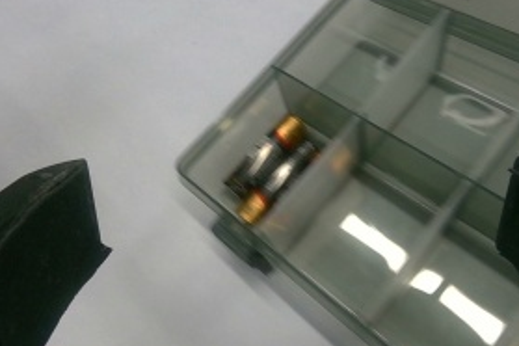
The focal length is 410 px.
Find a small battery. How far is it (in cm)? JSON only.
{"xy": [285, 136], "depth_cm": 19.2}
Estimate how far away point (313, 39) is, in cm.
19.4
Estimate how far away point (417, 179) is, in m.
0.172
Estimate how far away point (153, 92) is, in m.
0.255
